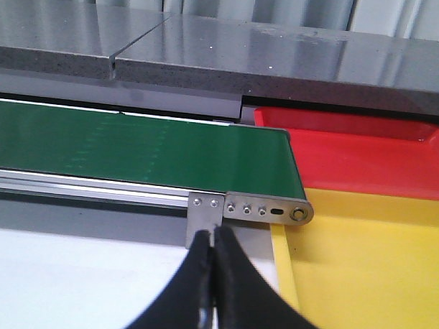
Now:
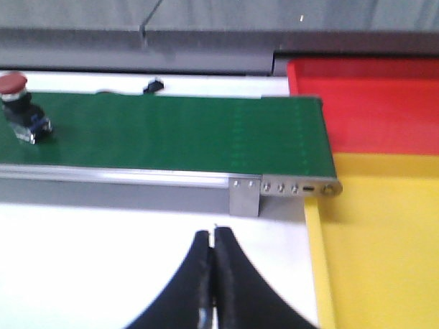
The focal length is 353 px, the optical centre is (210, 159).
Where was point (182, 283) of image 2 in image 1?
on the gripper
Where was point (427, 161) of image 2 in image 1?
[396, 202]
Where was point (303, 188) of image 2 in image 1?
[271, 211]
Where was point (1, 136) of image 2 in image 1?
out of view
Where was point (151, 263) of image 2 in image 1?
[84, 294]
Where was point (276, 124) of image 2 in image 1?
[244, 149]
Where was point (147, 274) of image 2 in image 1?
[78, 307]
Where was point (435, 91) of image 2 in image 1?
[397, 146]
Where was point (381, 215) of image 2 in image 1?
[352, 254]
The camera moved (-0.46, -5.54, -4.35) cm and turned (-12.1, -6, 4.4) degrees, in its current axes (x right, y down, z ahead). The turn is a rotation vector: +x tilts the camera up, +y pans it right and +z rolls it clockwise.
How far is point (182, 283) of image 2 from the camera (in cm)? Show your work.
Same point in image 1: it moves with the camera, so can't triangulate
Depth ≈ 8.1 cm
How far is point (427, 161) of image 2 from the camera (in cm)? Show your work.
Same point in image 1: (396, 202)
Lens distortion: small
With the camera's turn undone = (396, 202) rotated by (12.1, 6, -4.4) degrees = (446, 111)
Parallax in y = 111 - 161 = -50 px
Pixels from centre = 111 - 159 = -48 px
Depth = (focal length * move down - pixels from centre * move ahead) / parallax = (353 * (-5.54) - (-48) * (-4.35)) / (-50) = (-1955.62 - 208.8) / (-50) = -2164.42 / (-50) = 43.3 cm
